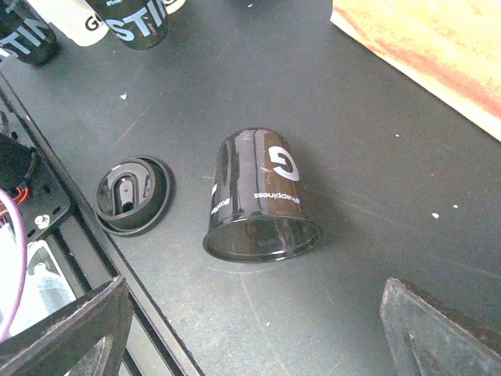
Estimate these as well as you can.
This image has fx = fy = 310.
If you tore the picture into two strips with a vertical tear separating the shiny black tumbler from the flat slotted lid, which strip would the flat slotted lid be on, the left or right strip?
left
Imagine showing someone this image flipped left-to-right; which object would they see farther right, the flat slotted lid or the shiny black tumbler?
the flat slotted lid
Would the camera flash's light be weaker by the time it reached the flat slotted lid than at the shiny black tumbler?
yes
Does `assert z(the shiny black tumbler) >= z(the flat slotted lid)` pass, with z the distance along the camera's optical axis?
no
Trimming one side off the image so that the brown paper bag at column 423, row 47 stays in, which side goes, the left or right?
left
